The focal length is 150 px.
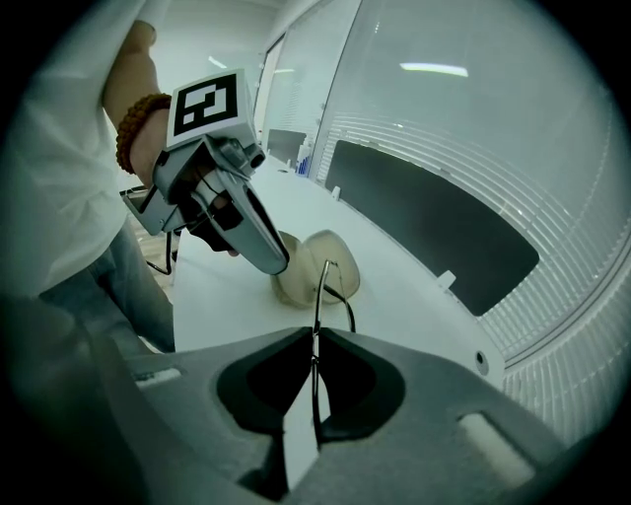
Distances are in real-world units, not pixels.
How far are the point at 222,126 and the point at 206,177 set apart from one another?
3.8cm

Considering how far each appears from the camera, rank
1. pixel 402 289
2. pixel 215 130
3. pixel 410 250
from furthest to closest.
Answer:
pixel 410 250 → pixel 402 289 → pixel 215 130

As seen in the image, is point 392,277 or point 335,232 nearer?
point 392,277

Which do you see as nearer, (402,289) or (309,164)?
(402,289)

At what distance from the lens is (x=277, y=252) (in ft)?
0.443

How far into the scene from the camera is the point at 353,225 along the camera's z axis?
1.607 ft

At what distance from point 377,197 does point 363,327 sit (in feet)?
1.486

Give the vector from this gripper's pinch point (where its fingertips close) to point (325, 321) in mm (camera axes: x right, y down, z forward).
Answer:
(22, 56, 117)

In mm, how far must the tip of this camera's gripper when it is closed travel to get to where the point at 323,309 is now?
139

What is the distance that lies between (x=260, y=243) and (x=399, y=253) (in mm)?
439

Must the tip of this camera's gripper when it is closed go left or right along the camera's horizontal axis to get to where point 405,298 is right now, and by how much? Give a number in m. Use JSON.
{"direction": "right", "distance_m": 0.209}

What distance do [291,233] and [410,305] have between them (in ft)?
1.071

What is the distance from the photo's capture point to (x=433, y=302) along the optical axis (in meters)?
0.305

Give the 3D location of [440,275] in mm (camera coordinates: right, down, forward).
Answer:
(365, 69, 362)

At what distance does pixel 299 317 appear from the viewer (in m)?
0.216

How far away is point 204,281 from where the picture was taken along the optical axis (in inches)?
8.22

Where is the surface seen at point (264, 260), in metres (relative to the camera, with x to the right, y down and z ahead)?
(-0.047, 0.008, 0.130)

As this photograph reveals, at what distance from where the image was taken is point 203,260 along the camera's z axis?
0.234 m

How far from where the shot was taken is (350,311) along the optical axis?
246 mm

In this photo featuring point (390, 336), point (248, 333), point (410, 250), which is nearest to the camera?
point (248, 333)

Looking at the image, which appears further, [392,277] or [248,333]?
[392,277]

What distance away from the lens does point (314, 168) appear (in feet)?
2.671

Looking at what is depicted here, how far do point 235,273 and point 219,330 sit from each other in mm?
99

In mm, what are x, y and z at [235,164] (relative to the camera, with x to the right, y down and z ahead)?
(-73, -80, 113)

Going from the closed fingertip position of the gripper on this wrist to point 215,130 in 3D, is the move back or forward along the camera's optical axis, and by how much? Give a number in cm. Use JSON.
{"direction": "back", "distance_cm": 3.6}

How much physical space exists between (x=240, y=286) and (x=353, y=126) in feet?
2.429

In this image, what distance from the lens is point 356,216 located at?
558 millimetres
